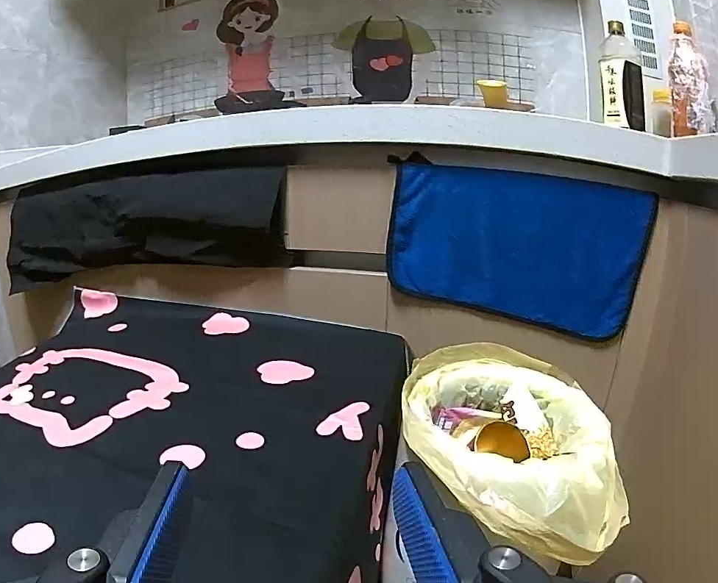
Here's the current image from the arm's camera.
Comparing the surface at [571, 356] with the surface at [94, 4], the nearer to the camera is the surface at [571, 356].
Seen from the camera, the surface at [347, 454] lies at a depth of 40.4 centimeters.
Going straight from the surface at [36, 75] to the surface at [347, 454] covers 124.3 centimeters.
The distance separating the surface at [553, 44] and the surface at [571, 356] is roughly 85.6 centimeters.
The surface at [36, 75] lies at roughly 89.9 centimeters from the camera.
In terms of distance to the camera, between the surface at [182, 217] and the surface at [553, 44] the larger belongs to the surface at [553, 44].
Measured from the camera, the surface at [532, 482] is 34.4 centimeters away.
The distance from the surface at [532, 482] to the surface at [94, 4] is 160.9 centimeters.
